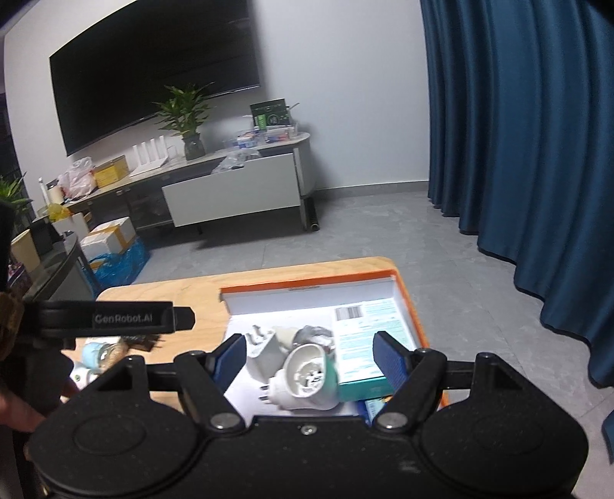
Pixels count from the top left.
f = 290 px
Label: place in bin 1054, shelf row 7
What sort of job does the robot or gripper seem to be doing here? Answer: sorting items in a box
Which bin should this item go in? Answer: bin 1054
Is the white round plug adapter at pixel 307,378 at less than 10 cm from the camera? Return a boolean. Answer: False
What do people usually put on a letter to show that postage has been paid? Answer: a stamp
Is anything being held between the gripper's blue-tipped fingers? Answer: No, the fingers are open and don't appear to be holding anything.
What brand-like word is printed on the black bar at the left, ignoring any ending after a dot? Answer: GenRobot
